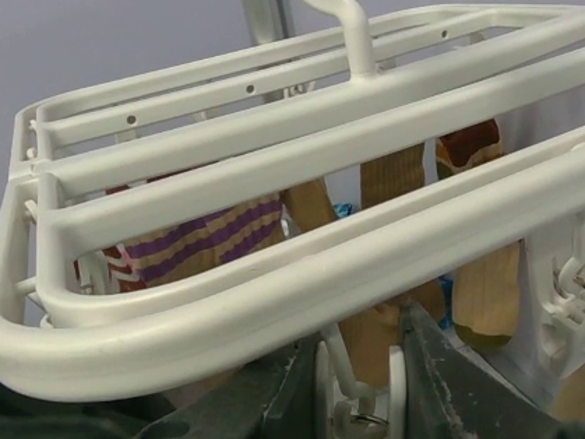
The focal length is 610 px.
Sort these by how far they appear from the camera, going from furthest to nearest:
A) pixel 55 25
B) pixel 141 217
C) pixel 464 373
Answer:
pixel 55 25 > pixel 141 217 > pixel 464 373

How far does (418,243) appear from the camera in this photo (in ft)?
0.39

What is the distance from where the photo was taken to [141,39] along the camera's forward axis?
33.07 inches

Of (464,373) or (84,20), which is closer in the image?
(464,373)

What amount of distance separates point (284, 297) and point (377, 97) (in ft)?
0.38

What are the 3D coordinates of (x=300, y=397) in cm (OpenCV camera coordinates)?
(0.1, 2.8, 9.4)

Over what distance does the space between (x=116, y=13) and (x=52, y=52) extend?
94 millimetres

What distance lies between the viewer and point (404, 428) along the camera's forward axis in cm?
11.7

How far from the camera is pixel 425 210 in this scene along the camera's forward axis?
12.3cm

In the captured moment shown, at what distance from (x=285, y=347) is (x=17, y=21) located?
0.78 m

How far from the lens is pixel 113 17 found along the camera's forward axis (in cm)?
81.2

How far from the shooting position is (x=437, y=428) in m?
0.07

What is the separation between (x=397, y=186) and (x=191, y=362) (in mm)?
126

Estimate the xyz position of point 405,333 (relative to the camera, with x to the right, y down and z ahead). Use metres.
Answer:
(0.023, 0.023, 0.117)

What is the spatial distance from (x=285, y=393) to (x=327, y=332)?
3.0cm

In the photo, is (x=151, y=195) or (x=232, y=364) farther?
(x=151, y=195)

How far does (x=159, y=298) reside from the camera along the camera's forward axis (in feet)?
0.36

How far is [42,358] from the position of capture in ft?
0.34

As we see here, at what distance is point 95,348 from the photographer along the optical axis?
101 millimetres

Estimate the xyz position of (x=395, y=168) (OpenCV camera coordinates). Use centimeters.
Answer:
(3.6, -1.8, 20.8)

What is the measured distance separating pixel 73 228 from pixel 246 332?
79 mm

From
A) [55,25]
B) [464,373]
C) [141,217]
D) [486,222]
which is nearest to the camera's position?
[464,373]

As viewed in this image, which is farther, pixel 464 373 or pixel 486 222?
pixel 486 222
